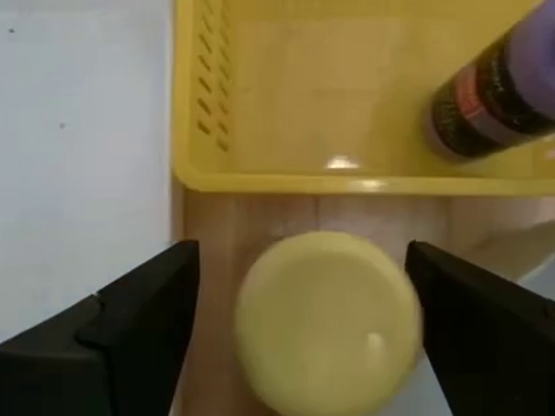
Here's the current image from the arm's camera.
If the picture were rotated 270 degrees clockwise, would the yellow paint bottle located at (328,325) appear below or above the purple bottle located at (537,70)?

below

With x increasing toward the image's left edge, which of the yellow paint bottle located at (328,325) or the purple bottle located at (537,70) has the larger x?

the yellow paint bottle

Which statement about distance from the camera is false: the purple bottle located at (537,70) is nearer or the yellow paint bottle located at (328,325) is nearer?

the purple bottle is nearer

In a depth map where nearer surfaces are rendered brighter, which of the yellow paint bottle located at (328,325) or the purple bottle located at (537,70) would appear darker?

the purple bottle

